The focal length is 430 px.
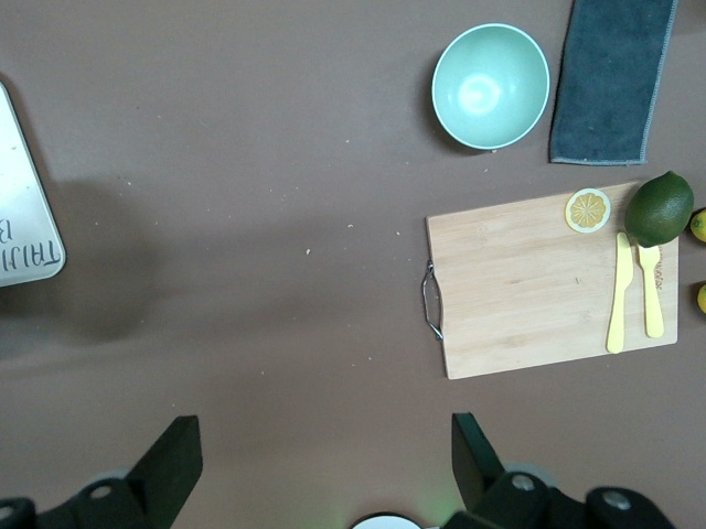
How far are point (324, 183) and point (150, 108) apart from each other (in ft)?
0.777

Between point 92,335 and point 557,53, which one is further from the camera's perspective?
point 92,335

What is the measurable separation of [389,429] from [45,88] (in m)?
0.650

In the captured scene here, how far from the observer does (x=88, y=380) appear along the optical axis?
0.618 metres

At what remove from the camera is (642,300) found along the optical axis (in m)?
0.583

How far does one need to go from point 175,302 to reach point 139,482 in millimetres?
516

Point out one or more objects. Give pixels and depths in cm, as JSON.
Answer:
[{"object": "wooden cutting board", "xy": [530, 282], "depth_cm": 57.6}]

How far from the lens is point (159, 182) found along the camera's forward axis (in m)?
0.554

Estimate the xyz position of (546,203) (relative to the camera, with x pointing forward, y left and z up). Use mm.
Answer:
(552, -248, 82)

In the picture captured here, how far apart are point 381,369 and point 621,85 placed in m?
0.485

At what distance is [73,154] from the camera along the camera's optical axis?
21.46 inches

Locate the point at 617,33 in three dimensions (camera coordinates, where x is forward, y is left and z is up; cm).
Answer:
(51.0, -31.6, 28.1)

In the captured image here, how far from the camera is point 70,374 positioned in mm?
615

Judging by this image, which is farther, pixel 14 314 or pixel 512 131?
pixel 14 314

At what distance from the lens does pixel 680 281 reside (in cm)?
58.9

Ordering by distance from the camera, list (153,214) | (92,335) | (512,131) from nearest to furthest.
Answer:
(512,131)
(153,214)
(92,335)

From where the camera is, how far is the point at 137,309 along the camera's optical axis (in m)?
0.593

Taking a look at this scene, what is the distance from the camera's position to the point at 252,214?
56.4 centimetres
